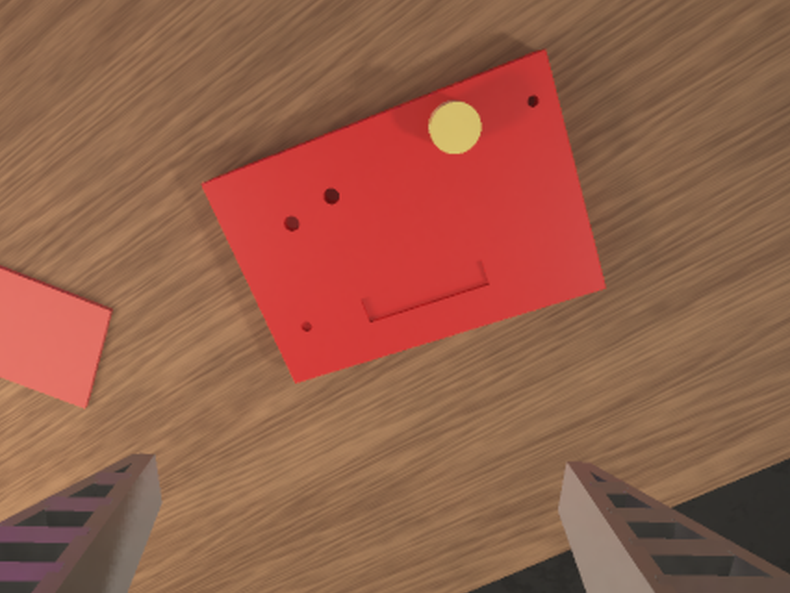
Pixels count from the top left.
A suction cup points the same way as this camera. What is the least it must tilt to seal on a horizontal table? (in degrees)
~22°
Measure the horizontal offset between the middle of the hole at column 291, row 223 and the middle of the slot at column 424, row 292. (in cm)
~9.2 cm
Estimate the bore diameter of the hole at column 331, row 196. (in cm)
~1.0 cm
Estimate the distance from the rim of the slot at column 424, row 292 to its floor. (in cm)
~0.3 cm
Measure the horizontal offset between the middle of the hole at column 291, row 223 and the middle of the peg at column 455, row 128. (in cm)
~11.0 cm
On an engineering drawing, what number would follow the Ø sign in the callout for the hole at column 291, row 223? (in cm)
~1.0 cm
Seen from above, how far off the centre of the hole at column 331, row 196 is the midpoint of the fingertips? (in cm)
~3.6 cm
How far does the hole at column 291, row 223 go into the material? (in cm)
~0.7 cm
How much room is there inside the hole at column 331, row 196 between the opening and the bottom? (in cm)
~1.2 cm
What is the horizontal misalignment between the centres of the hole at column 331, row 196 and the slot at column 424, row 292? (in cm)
~8.2 cm
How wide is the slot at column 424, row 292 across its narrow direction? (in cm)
~1.7 cm
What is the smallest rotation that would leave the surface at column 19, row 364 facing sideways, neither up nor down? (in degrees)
~90°
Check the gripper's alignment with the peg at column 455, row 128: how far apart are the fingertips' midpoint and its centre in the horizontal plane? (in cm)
~6.7 cm
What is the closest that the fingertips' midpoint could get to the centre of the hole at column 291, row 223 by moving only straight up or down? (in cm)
~5.7 cm
